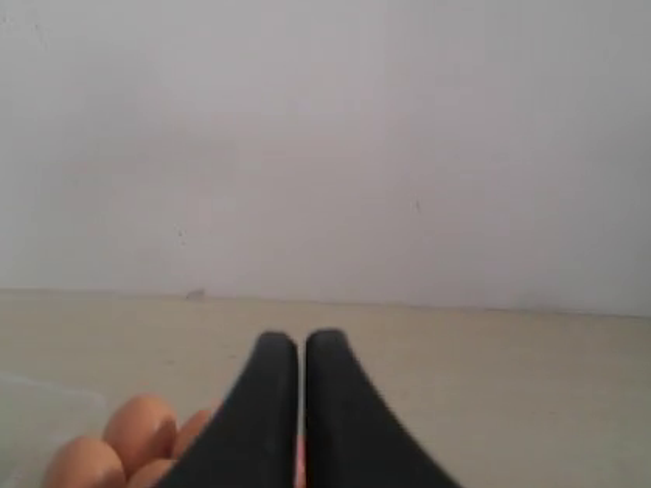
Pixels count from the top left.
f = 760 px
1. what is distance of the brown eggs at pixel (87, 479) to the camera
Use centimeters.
39.1 cm
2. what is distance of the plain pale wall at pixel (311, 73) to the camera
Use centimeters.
66.2 cm
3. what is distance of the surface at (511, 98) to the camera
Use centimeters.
64.6 cm
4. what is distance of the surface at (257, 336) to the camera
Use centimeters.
68.5 cm
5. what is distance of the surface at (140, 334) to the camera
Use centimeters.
69.6 cm
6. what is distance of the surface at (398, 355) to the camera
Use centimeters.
65.0 cm
